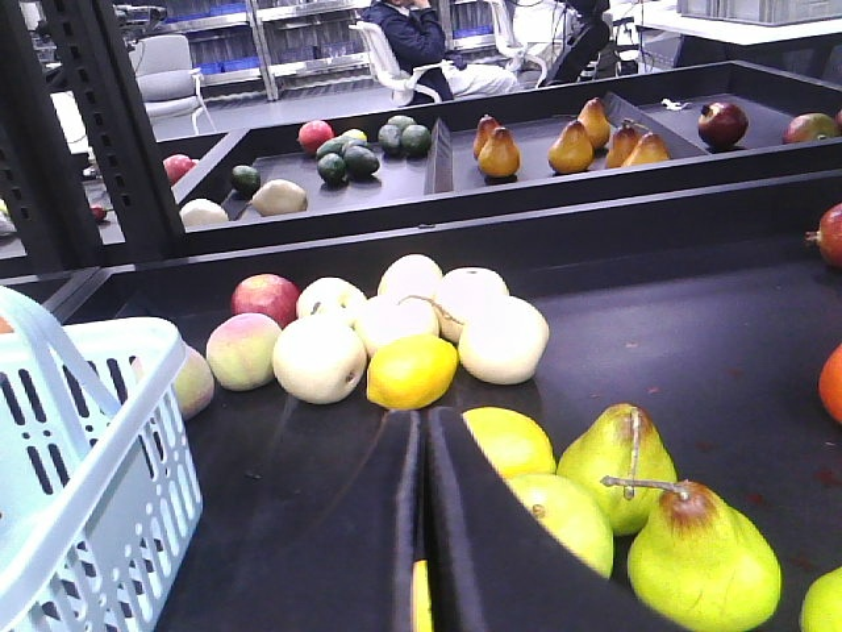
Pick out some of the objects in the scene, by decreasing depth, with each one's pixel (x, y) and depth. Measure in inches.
red apple: [312, 134]; 57.9 in
brown orange pear: [486, 124]; 47.7 in
brown orange pear: [592, 115]; 47.6 in
brown orange pear: [499, 157]; 45.0 in
brown orange pear: [572, 152]; 44.0 in
red apple: [721, 125]; 43.5 in
brown orange pear: [624, 140]; 40.5 in
brown orange pear: [650, 148]; 38.1 in
red apple: [272, 295]; 28.1 in
peach: [238, 353]; 24.8 in
yellow lemon: [413, 371]; 22.1 in
yellow lemon: [512, 441]; 17.6 in
green pear: [624, 440]; 15.9 in
green pear: [697, 561]; 13.2 in

